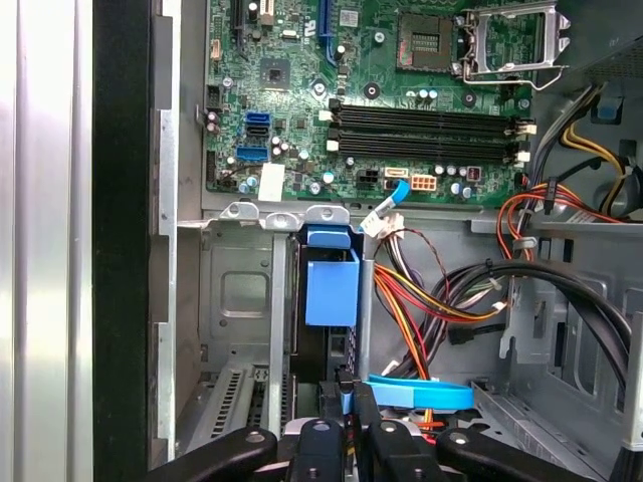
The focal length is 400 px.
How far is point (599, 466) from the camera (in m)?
0.225
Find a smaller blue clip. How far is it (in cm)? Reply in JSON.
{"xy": [394, 392], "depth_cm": 16.7}
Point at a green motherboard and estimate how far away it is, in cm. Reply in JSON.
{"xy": [302, 70], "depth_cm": 28.7}
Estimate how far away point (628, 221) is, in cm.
30.6
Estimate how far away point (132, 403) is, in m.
0.141
